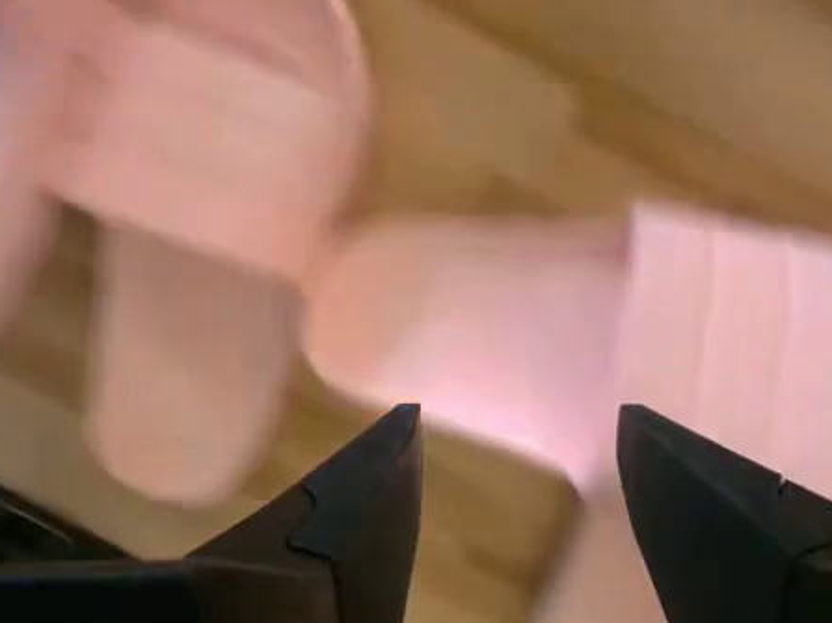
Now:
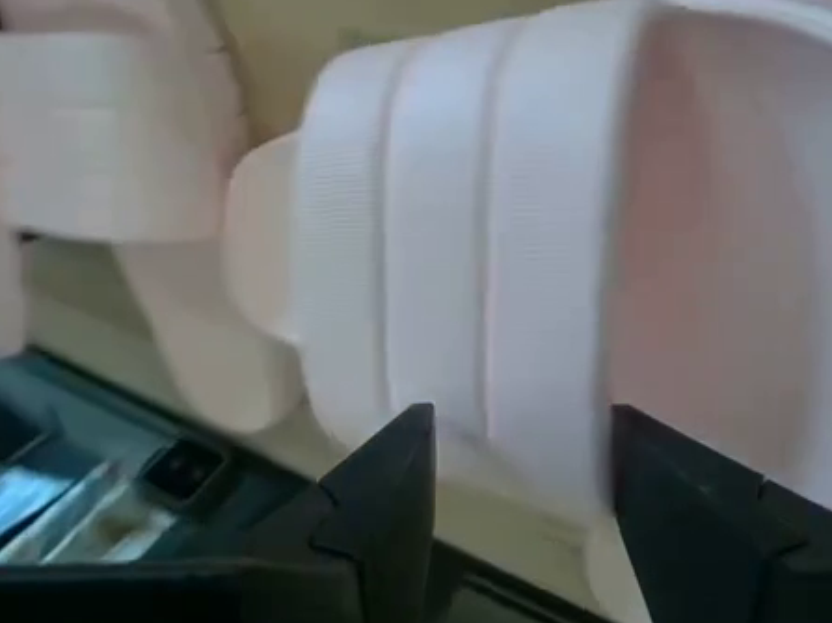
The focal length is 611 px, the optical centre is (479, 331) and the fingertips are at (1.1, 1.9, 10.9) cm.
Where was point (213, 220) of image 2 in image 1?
[304, 259]
